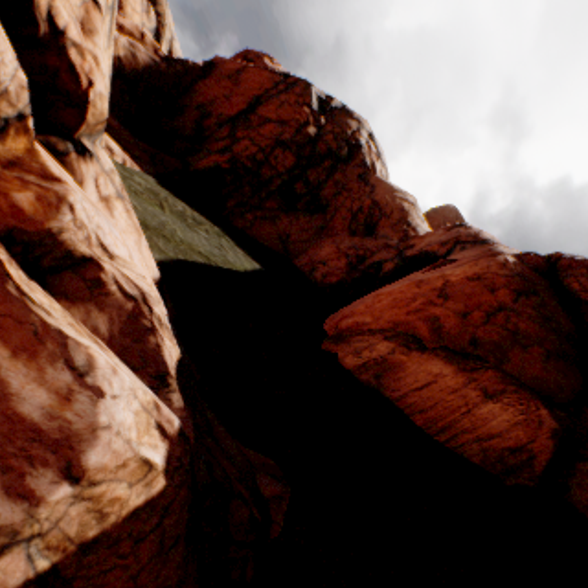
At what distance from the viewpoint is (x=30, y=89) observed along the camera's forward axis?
1297 cm

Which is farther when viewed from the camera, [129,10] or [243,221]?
[129,10]

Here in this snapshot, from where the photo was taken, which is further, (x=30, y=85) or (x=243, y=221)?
(x=243, y=221)

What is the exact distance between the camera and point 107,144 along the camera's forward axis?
25816 millimetres

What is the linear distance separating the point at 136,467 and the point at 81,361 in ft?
5.25

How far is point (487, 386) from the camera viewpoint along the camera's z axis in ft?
54.1

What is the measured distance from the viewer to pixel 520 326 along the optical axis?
17680 mm

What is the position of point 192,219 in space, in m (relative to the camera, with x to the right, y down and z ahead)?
(-4.13, -2.76, 24.76)

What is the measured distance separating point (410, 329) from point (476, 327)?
1.97m

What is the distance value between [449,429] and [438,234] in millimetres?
12642

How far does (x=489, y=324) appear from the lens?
17687 millimetres

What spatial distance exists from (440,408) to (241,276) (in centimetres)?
914

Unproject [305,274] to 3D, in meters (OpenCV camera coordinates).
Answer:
(0.57, -0.66, 28.69)

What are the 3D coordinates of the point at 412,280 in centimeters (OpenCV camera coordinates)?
(402, -28, 2054)

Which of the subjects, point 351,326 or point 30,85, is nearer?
point 30,85

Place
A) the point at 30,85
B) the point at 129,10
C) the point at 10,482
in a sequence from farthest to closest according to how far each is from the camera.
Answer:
the point at 129,10, the point at 30,85, the point at 10,482

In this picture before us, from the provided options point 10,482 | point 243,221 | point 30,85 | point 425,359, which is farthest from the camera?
point 243,221

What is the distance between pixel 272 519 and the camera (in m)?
10.8

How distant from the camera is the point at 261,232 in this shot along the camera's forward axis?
31.3 metres

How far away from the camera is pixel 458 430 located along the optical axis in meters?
16.2

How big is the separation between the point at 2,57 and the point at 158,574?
8.84m

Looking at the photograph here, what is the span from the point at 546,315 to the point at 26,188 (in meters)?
14.7

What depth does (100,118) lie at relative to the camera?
14285mm
